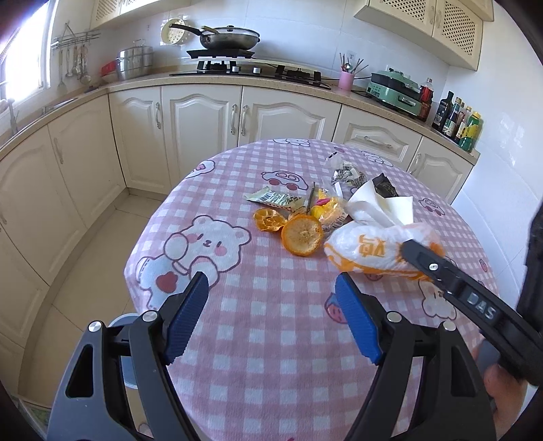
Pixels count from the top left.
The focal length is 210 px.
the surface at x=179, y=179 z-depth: 44.0 in.
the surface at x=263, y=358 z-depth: 5.2 in.
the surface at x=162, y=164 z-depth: 41.6 in.
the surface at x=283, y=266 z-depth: 7.8 in.
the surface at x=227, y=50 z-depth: 29.8 in.
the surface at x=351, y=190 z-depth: 10.5 in.
